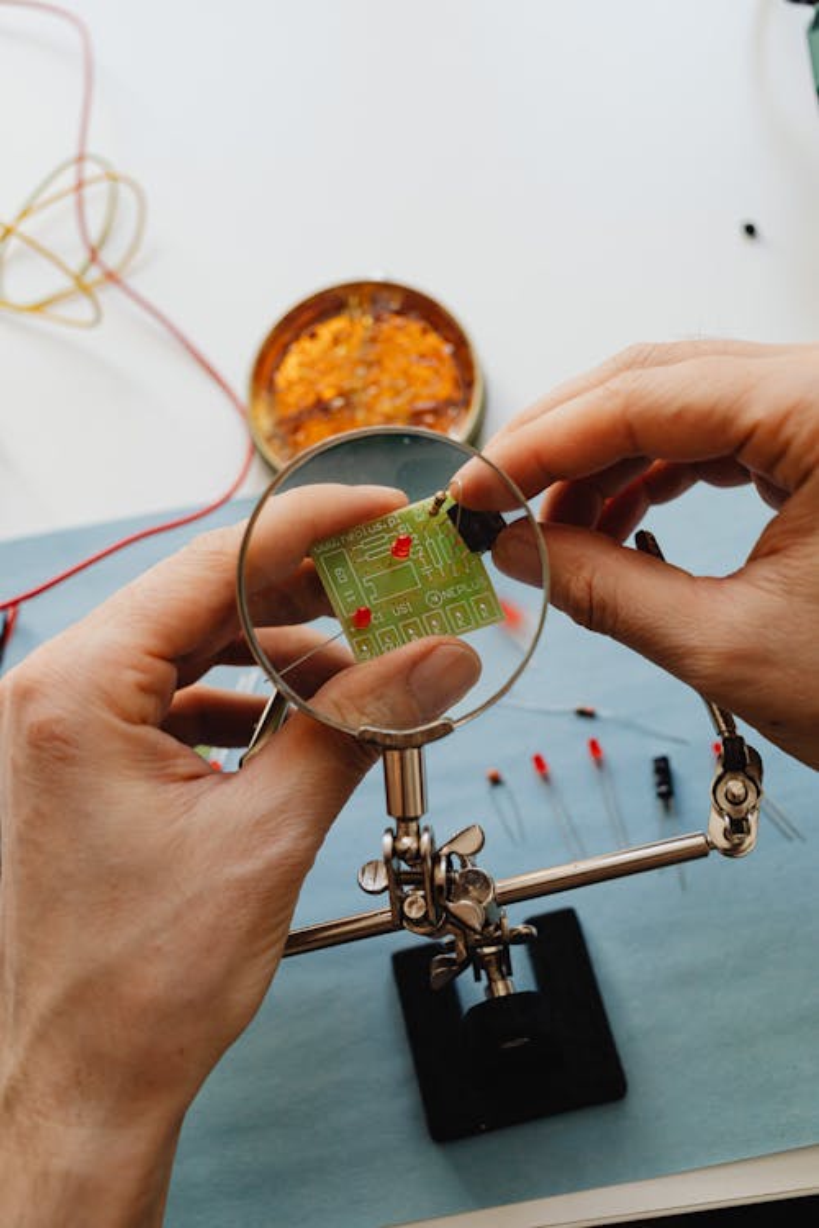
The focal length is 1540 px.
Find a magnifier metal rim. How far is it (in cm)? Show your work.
Position in the image: (272, 672)
Opposite edges: (367, 426), (400, 744)
Apparent size = sqrt((400 - 367)**2 + (744 - 426)**2) = 320 px
True size ~ 6.2 cm
Depth = focal length * true size / apparent size = 1540 * 6.2 / 320 = 29.8 cm
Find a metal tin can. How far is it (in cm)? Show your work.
Position in the image: (362, 369)
Opposite edges: (251, 387), (474, 352)
Apparent size = sqrt((474 - 251)**2 + (387 - 352)**2) = 226 px
True size ~ 6.3 cm
Depth = focal length * true size / apparent size = 1540 * 6.3 / 226 = 42.9 cm
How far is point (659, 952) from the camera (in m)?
0.381
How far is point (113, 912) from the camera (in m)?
0.299
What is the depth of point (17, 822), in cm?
30.5
